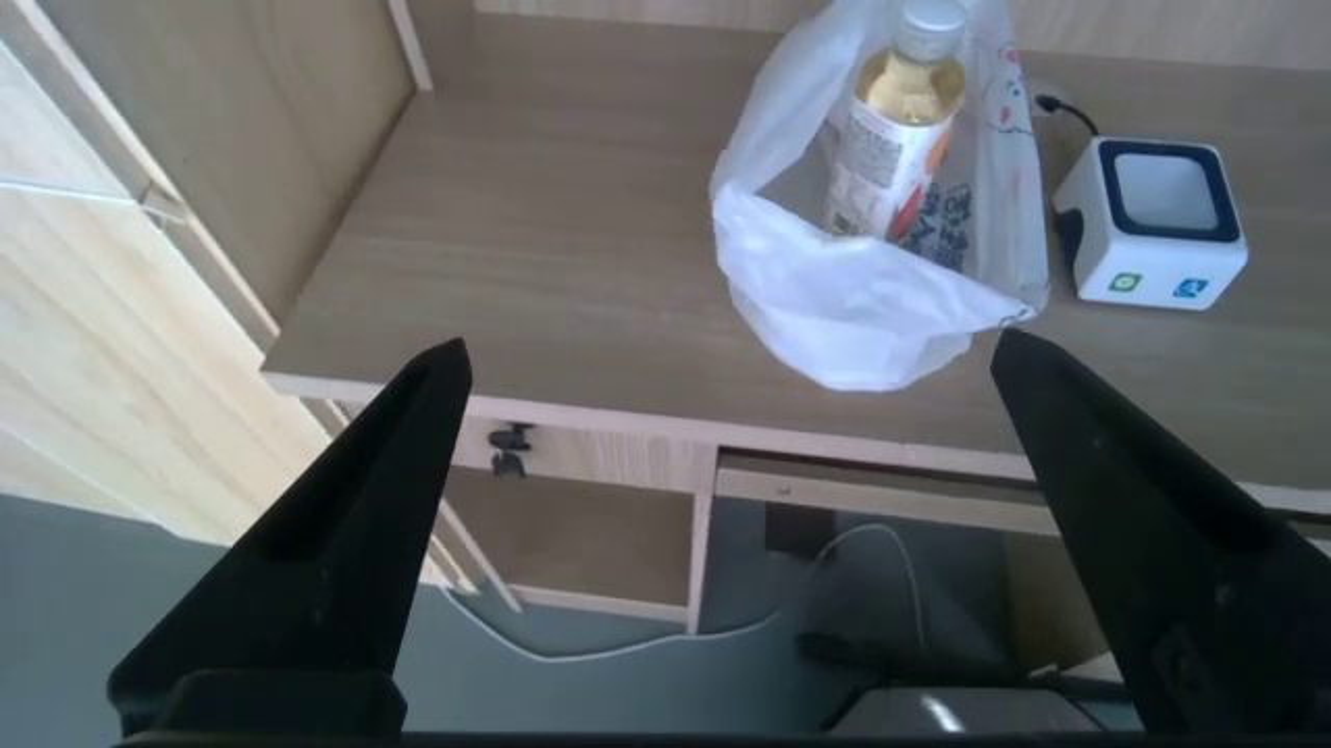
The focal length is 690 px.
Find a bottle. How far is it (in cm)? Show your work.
Pixel: (907, 96)
Opposite edges: (852, 104), (949, 133)
Apparent size = √((949 − 852)² + (133 − 104)²) = 101 px
Real size ≈ 6.4 cm
Depth = focal length × real size / apparent size = 690 × 6.4 / 101 = 43.7 cm
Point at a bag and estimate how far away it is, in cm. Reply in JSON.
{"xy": [866, 310], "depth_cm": 39.4}
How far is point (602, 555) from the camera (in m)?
1.005
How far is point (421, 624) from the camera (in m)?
1.086
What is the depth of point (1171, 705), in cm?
8.6
